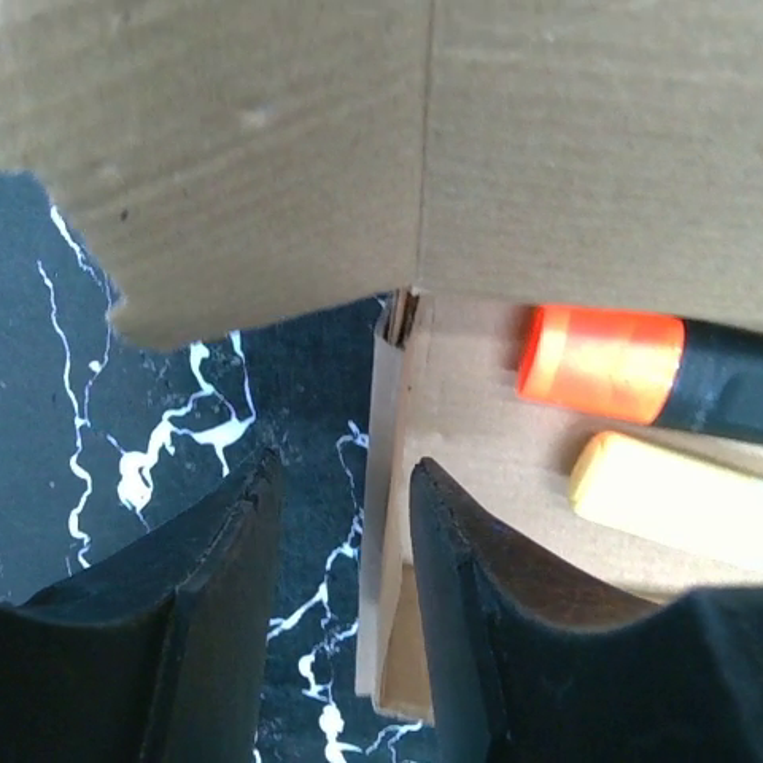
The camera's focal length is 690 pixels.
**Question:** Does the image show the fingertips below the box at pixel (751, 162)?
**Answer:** Yes.

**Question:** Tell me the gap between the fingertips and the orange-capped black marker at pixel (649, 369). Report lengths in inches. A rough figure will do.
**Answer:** About 3 inches straight-line.

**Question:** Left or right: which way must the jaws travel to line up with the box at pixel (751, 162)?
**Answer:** Confirmed: right.

